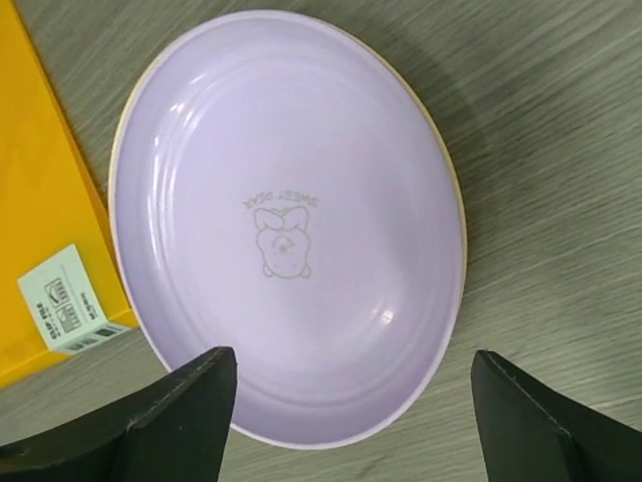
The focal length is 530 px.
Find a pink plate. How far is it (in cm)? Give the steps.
Location: (287, 213)
Edge pixels: (240, 12), (338, 444)
Span in pixels = sqrt((338 - 240)^2 + (444 - 12)^2) = 443 px
Actual span ≈ 19.2 cm
Distance = focal length * actual span / span in pixels = 530 * 19.2 / 443 = 23.0 cm
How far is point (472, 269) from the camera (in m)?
0.24
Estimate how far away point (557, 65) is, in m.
0.20
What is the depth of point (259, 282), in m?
0.27
